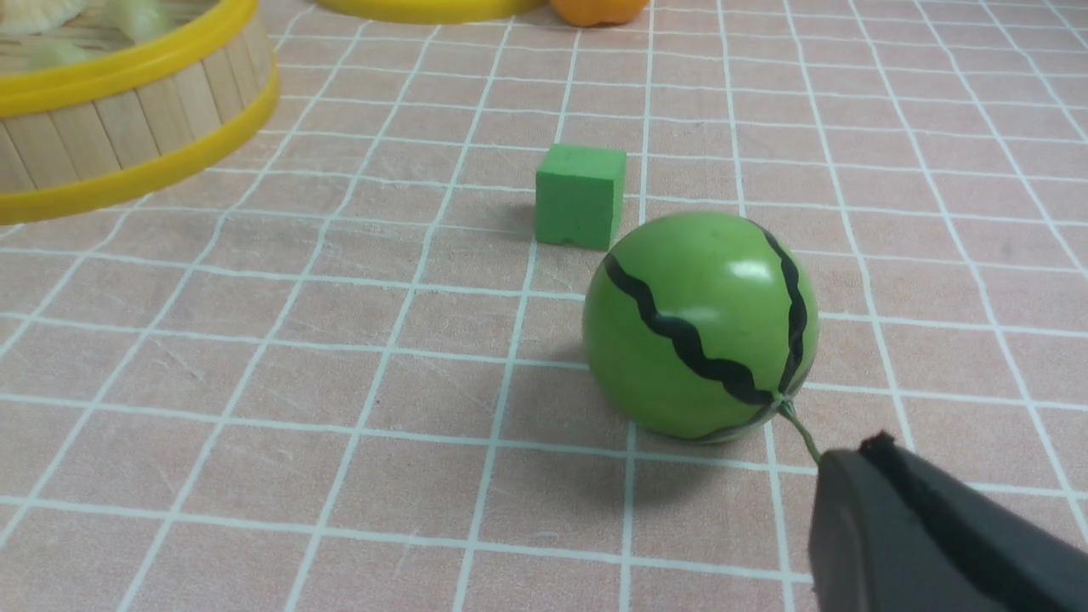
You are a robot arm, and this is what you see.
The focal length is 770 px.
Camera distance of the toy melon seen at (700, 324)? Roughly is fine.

about 22 centimeters

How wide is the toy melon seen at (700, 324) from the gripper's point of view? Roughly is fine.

about 7 centimeters

